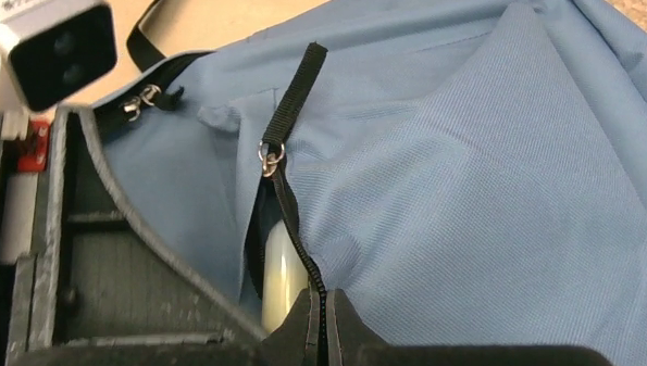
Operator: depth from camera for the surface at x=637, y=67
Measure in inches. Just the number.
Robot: 9.3
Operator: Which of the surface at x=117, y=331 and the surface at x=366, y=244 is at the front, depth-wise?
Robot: surface at x=117, y=331
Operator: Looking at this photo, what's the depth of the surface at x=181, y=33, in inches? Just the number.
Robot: 15.1
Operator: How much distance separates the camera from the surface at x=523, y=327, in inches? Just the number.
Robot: 7.9
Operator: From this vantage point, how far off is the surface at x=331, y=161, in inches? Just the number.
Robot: 8.7
